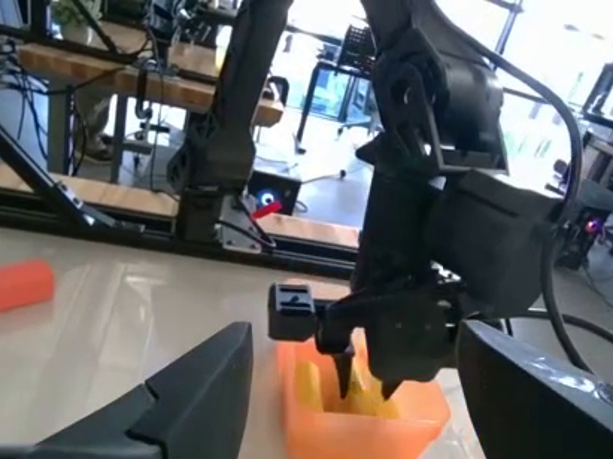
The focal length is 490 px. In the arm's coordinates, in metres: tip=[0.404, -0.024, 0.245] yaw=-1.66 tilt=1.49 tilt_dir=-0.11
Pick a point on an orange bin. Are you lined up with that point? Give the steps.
Orange bin: at (334, 440)
Where the gripper would land if lowered straight down: below the image
Gap right in the image ≈ 0.054 m
Gap up in the image ≈ 0.180 m
Image right, in the arm's axes = (cos(yaw), sin(yaw)) = (cos(-1.66), sin(-1.66)) = (-0.089, -0.996)
Image up, in the arm's axes = (-sin(yaw), cos(yaw)) = (0.996, -0.089)
Move = gap right · image right + gap up · image up = 0.054 · (-0.089, -0.996) + 0.180 · (0.996, -0.089) = (0.174, -0.070) m
New position = tip + move = (0.404, -0.024) + (0.174, -0.070) = (0.578, -0.094) m
Distance to move = √(0.174² + (-0.070)²) = 0.188 m
Lined up (within 0.02 m)? 0.188 ≥ 0.02, so no
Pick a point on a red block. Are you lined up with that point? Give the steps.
Red block: at (14, 285)
Where the gripper would land if lowered straight down: below the image
Gap right in the image ≈ -0.241 m
Gap up in the image ≈ 0.294 m
Image right, in the arm's axes = (cos(yaw), sin(yaw)) = (cos(-1.66), sin(-1.66)) = (-0.089, -0.996)
Image up, in the arm's axes = (-sin(yaw), cos(yaw)) = (0.996, -0.089)
Move = gap right · image right + gap up · image up = -0.241 · (-0.089, -0.996) + 0.294 · (0.996, -0.089) = (0.314, 0.214) m
New position = tip + move = (0.404, -0.024) + (0.314, 0.214) = (0.718, 0.190) m
Distance to move = √(0.314² + 0.214²) = 0.380 m
Lined up (within 0.02 m)? 0.380 ≥ 0.02, so no
